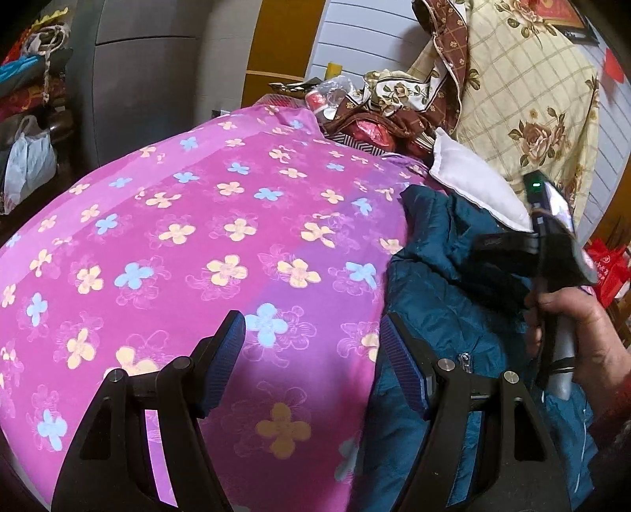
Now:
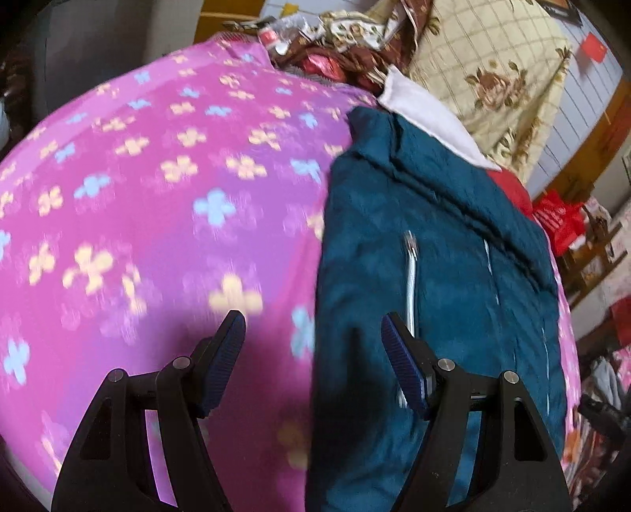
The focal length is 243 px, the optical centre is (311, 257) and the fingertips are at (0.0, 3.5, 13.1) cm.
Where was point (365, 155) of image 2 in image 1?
[423, 256]
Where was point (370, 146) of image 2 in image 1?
[428, 244]
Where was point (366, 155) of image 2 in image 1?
[423, 256]
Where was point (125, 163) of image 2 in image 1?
[169, 256]
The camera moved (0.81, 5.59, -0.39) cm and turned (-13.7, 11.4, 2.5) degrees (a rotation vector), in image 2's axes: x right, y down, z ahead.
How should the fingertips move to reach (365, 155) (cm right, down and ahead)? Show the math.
Match in image 1: (423, 256)
Lens distortion: too large to triangulate
Depth ≈ 28.0 cm
Right of the camera ≈ 6.7 cm
Down from the camera ≈ -12.8 cm
From the fingertips = (right, down, depth) − fingertips = (6.7, -12.8, 28.0) − (0.0, 3.5, 13.1) = (6.7, -16.3, 14.9) cm
Between the fingers? no
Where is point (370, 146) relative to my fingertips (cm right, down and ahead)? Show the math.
Match in image 1: (428, 244)
Lens distortion: too large to triangulate
Depth ≈ 28.5 cm
Right of the camera ≈ 7.6 cm
Down from the camera ≈ -14.4 cm
From the fingertips = (right, down, depth) − fingertips = (7.6, -14.4, 28.5) − (0.0, 3.5, 13.1) = (7.6, -17.9, 15.4) cm
Between the fingers? no
